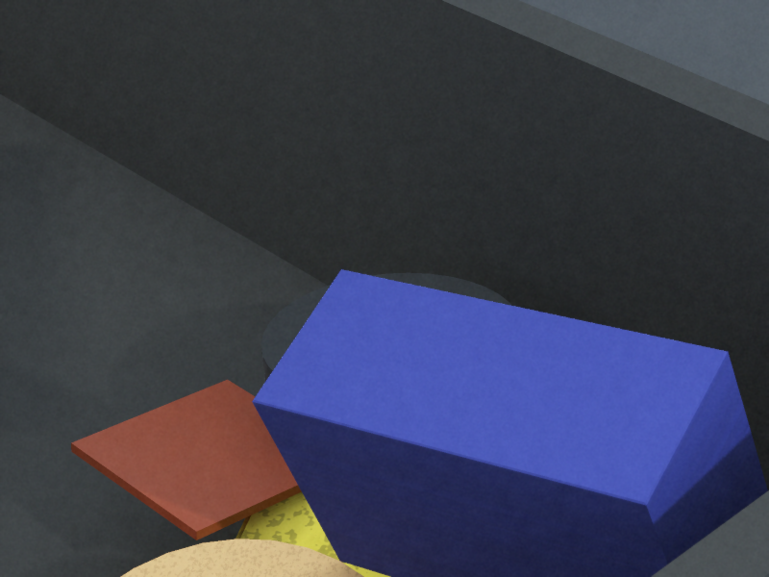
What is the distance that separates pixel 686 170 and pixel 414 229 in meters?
0.116

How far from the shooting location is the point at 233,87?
2.078ft

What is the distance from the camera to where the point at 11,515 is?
553 millimetres

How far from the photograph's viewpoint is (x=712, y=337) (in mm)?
515

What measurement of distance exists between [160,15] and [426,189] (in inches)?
4.81

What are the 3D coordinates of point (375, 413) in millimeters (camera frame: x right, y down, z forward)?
(-2, 25, 414)

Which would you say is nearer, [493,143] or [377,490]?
[377,490]

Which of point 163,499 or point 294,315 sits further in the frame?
point 294,315

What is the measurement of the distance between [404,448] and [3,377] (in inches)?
9.00

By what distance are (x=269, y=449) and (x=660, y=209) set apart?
0.116 meters

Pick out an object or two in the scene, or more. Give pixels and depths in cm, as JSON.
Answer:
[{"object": "tile", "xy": [195, 460], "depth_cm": 51.3}]

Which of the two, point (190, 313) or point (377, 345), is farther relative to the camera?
point (190, 313)

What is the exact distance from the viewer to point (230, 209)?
66.4 cm

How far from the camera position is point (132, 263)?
2.146 ft

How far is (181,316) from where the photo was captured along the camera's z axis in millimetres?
628

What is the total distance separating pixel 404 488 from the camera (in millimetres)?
423

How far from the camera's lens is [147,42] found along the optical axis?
0.660 meters

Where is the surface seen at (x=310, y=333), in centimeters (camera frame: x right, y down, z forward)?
(-1.6, 1.0, 43.6)
